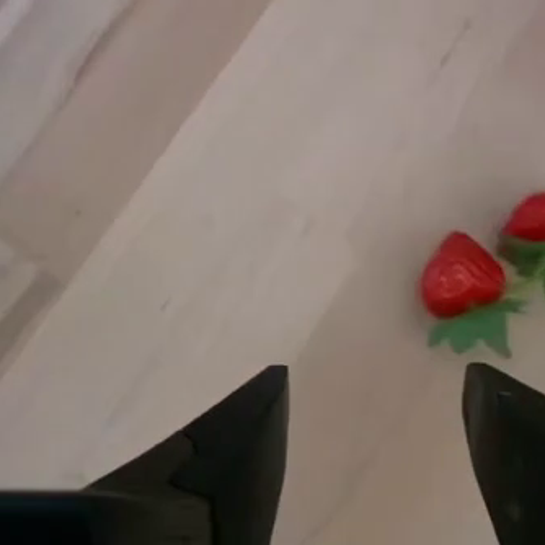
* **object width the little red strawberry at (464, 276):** 30 millimeters
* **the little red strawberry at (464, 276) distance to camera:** 189 millimeters
